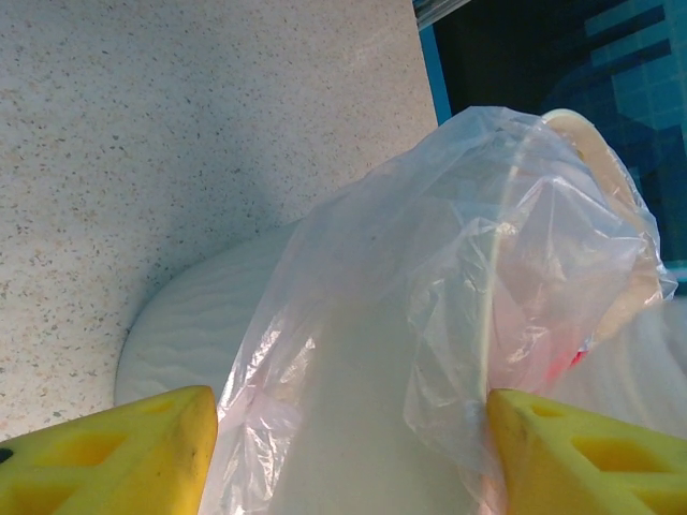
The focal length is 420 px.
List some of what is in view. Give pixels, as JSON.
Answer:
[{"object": "bin wall", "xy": [203, 322]}]

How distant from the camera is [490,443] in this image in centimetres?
8.5

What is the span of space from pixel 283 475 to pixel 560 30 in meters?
0.702

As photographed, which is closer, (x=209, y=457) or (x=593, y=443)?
(x=593, y=443)

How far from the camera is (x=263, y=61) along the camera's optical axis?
443 millimetres

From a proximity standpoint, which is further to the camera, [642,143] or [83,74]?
[642,143]

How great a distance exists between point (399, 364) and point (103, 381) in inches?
11.29

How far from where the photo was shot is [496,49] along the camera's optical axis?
0.661 metres

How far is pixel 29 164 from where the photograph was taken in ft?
0.940

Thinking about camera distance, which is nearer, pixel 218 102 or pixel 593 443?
pixel 593 443

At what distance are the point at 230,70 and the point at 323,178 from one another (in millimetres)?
149

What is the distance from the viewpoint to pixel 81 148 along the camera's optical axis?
31.0cm

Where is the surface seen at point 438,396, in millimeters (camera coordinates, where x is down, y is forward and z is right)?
(30, 89, 20)

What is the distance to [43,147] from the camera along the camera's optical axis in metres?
0.294

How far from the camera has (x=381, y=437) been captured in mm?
94

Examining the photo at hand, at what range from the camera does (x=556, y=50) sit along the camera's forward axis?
1.981 ft

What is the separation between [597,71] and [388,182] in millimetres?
616

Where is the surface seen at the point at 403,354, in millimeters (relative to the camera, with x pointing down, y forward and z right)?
(22, 94, 13)
